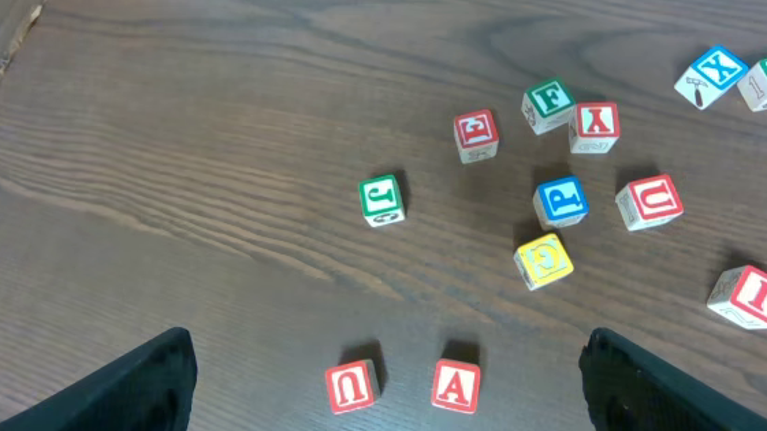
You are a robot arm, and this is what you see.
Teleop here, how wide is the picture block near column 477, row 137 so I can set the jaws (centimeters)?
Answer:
It's about 3.3 cm across.
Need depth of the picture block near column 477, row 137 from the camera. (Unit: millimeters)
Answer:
The depth is 355 mm.
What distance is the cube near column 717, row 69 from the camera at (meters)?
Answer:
About 0.340 m.
